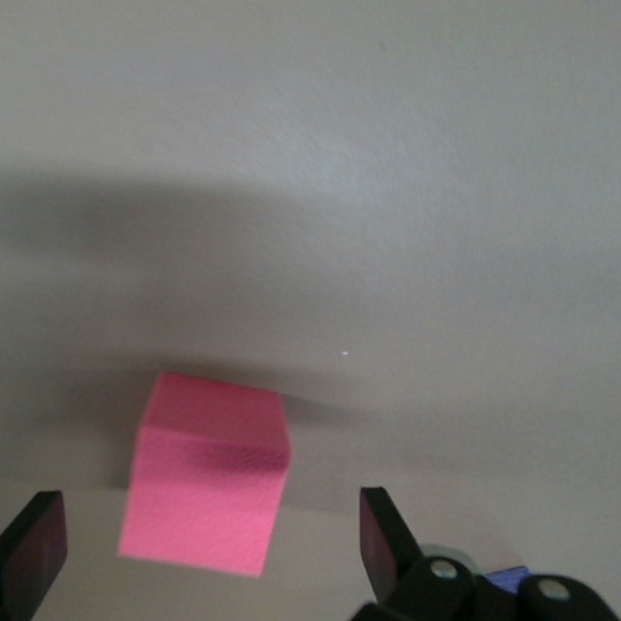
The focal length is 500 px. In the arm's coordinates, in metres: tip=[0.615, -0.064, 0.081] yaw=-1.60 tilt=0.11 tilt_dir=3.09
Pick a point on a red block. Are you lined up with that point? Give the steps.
Red block: pixel (208, 474)
Spot straight below the gripper: (217, 449)
Offset right in the image ≈ -0.004 m
Offset up in the image ≈ -0.010 m
Image right, in the arm's axes = (cos(yaw), sin(yaw)) = (cos(-1.60), sin(-1.60)) = (-0.029, -1.000)
Image up, in the arm's axes = (-sin(yaw), cos(yaw)) = (1.000, -0.029)
Move = offset right · image right + offset up · image up = -0.004 · (-0.029, -1.000) + (-0.010) · (1.000, -0.029) = (-0.010, 0.004) m
Target = tip + move = (0.615, -0.064) + (-0.010, 0.004) = (0.605, -0.060) m
Distance to move = √((-0.010)² + 0.004²) = 0.011 m
Lined up (within 0.02 m)? 0.011 < 0.02, so yes
